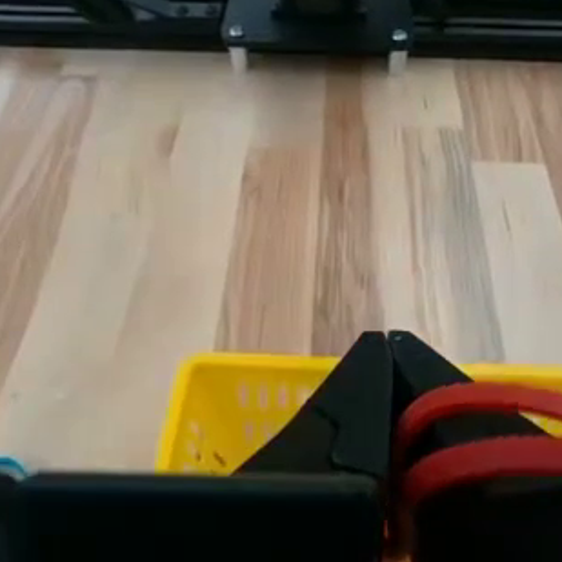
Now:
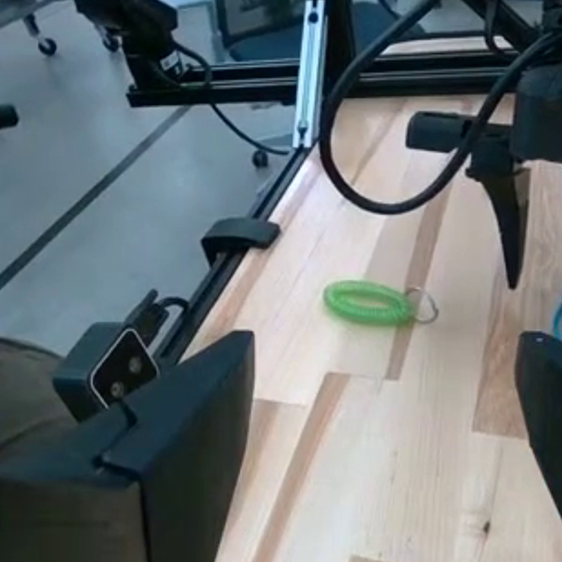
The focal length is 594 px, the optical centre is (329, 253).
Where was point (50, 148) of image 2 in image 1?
out of view
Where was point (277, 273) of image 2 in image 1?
out of view
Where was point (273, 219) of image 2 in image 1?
out of view
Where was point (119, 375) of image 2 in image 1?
out of view
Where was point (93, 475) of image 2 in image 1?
on the gripper
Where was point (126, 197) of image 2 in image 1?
out of view
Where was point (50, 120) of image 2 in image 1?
out of view
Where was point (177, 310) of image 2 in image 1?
out of view
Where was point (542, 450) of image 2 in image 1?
on the gripper
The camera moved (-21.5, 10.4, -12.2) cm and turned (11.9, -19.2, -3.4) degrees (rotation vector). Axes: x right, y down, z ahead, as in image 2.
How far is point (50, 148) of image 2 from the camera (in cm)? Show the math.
Same point in image 1: out of view, so can't triangulate
Depth ≈ 286.3 cm
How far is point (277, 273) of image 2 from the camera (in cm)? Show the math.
Same point in image 1: out of view, so can't triangulate
Depth ≈ 43.1 cm
